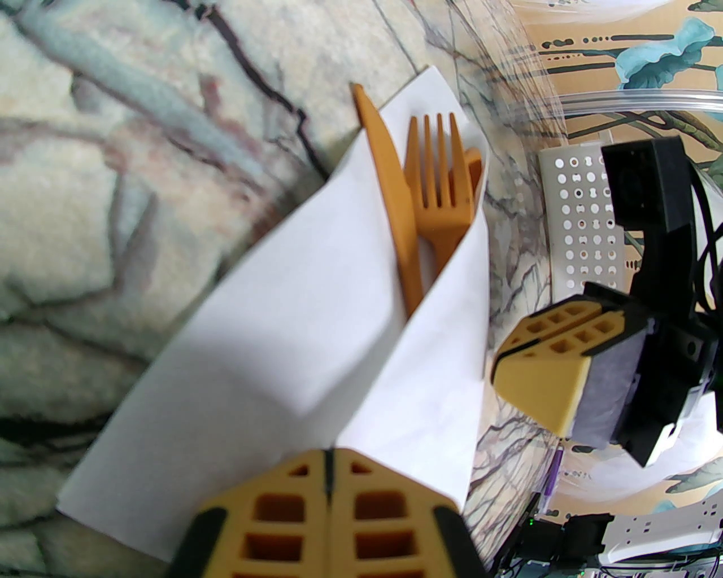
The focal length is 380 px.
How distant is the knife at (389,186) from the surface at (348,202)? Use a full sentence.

A straight line from the surface at (348,202) to the knife at (389,186) would be 1.9 cm long.

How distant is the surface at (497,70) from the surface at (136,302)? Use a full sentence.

A straight line from the surface at (136,302) to the surface at (497,70) would be 28.9 cm long.

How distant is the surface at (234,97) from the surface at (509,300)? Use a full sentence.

A straight line from the surface at (509,300) to the surface at (234,97) would be 20.6 cm long.

